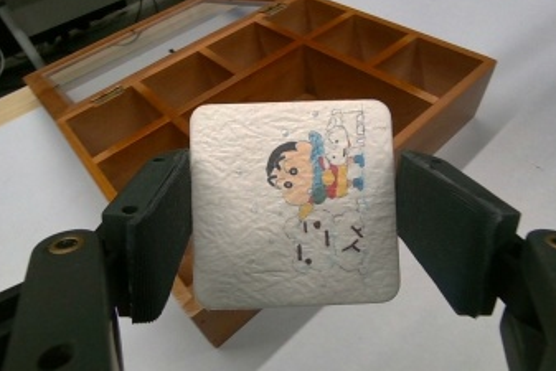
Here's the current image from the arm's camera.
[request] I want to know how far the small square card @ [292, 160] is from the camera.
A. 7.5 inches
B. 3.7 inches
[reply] B
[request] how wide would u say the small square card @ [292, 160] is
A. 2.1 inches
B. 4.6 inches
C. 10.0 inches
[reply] A
